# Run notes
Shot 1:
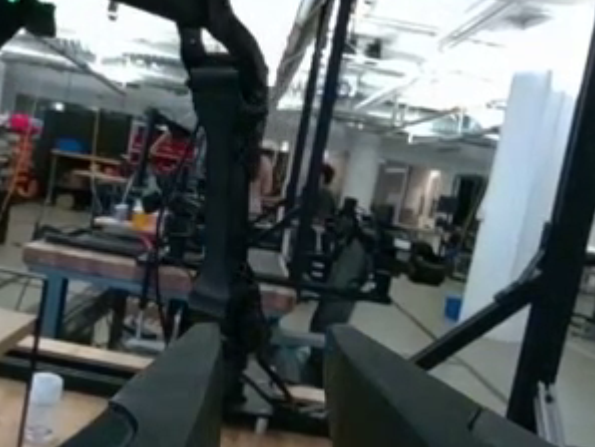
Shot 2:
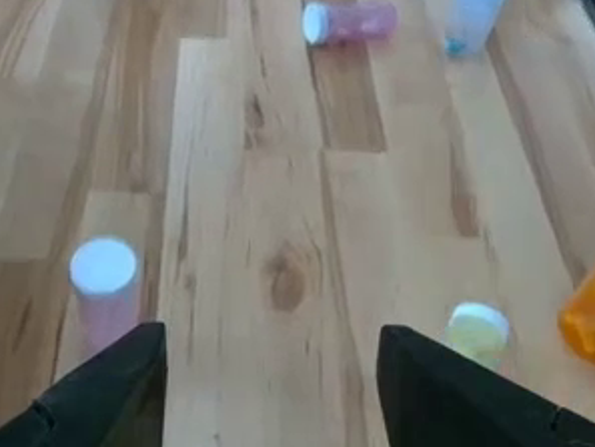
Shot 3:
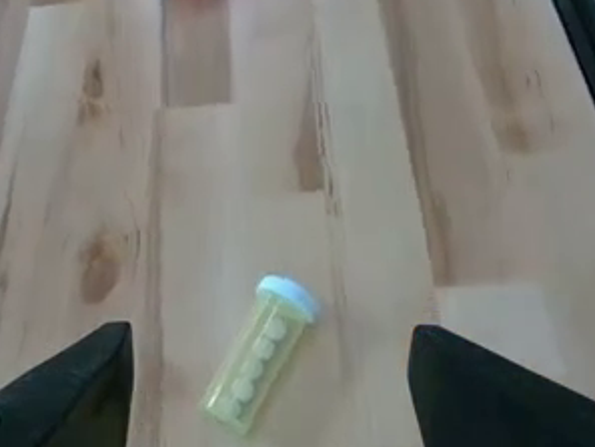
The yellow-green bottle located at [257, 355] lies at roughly 0.28 m from the camera.
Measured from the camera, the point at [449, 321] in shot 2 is 0.33 m away.
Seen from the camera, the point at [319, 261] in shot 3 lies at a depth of 0.30 m.
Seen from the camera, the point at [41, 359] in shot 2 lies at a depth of 0.28 m.
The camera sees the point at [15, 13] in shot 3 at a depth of 0.41 m.
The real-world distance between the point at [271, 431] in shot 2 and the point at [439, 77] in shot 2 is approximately 0.28 m.
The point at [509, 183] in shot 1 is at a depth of 4.55 m.
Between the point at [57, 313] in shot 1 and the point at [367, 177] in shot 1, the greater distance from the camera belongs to the point at [367, 177] in shot 1.
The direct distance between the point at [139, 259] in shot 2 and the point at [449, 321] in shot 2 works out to 0.16 m.
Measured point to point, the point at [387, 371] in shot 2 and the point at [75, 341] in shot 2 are 0.23 m apart.
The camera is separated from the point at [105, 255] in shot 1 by 1.76 m.
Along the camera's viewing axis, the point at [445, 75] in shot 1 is 4.95 m out.
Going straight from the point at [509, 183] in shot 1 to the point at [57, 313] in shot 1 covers 3.52 m.
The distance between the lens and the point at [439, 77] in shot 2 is 0.46 m.
